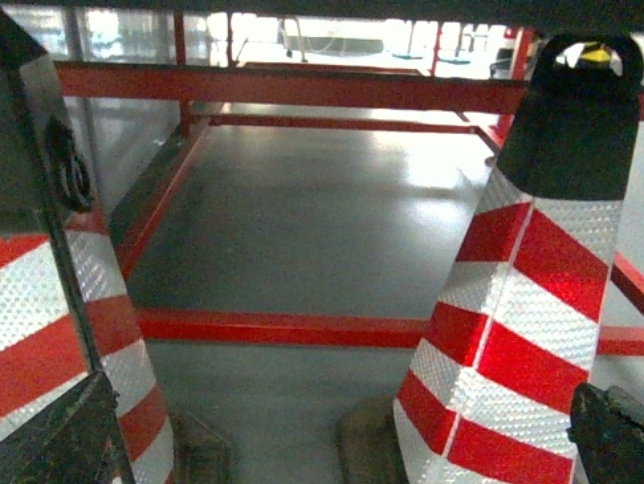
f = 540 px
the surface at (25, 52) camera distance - 16 in
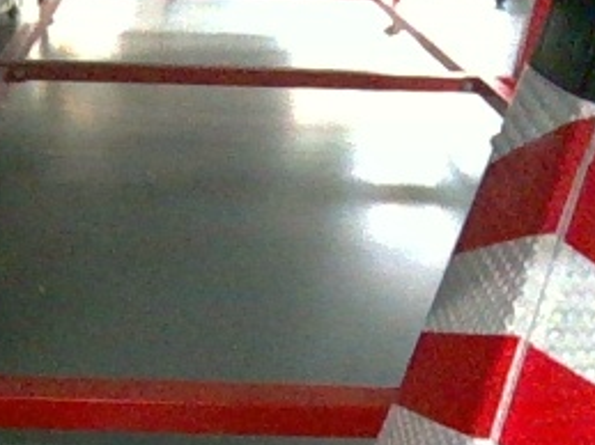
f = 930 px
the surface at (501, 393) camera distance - 22 in
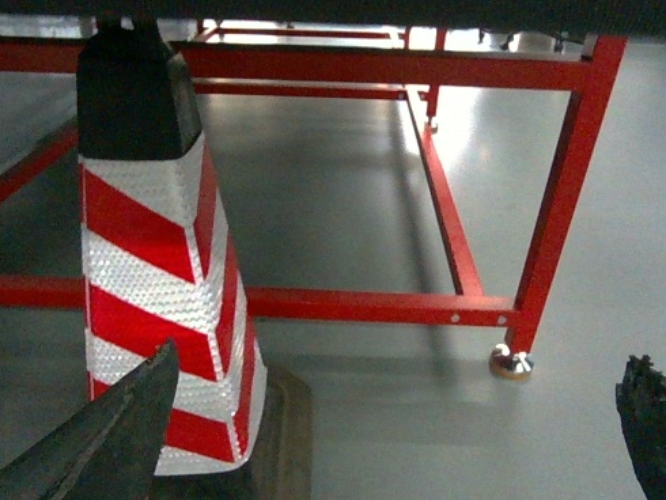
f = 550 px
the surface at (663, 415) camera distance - 3 in
